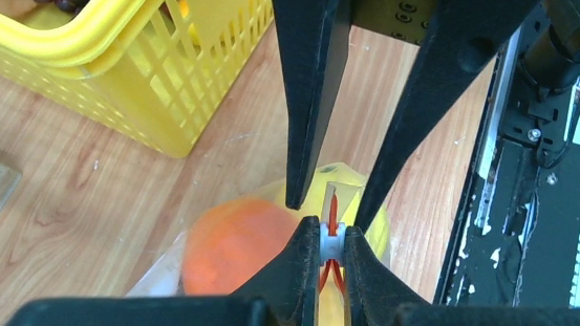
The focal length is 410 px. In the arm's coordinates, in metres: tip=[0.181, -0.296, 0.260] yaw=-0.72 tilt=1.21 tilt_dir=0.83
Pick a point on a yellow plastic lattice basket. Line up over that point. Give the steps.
Yellow plastic lattice basket: at (133, 90)
Spot straight below the gripper: (317, 286)
Gap right in the picture ≈ -0.119 m
Gap up in the picture ≈ 0.098 m
Picture right, in the arm's axes = (cos(yaw), sin(yaw)) = (cos(-0.72), sin(-0.72)) = (0.752, -0.659)
Picture up, in the arm's axes = (-sin(yaw), cos(yaw)) = (0.659, 0.752)
Move = gap right × picture right + gap up × picture up = -0.119 × (0.752, -0.659) + 0.098 × (0.659, 0.752) = (-0.025, 0.152) m
New position = tip + move = (0.181, -0.296) + (-0.025, 0.152) = (0.156, -0.144) m
Distance to move = √((-0.025)² + 0.152²) = 0.154 m
Lined up to begin with (within 0.02 m)? 0.154 ≥ 0.02, so no
